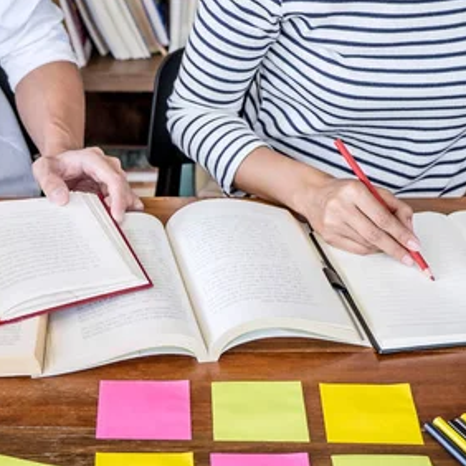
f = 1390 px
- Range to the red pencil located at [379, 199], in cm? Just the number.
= 118.7
